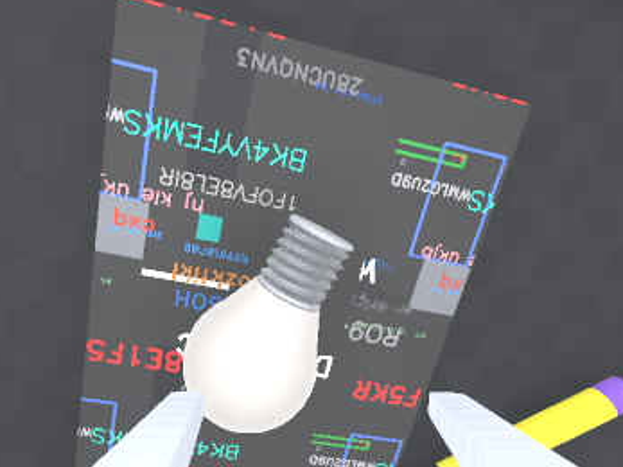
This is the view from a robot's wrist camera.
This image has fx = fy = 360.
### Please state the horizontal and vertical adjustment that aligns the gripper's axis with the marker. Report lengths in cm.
Right by 13.8 centimetres, then down by 7.7 centimetres.

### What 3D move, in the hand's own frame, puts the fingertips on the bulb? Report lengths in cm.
Left by 1.3 centimetres, then up by 0.5 centimetres, then forward by 3.1 centimetres.

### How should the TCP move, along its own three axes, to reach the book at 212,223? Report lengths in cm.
Left by 3.6 centimetres, then up by 3.8 centimetres, then forward by 6.9 centimetres.

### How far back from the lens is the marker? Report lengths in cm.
20.2 centimetres.

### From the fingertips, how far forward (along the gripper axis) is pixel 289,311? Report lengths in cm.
3.5 centimetres.

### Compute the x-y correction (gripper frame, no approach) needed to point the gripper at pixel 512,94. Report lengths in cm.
Right by 9.7 centimetres, then up by 9.5 centimetres.

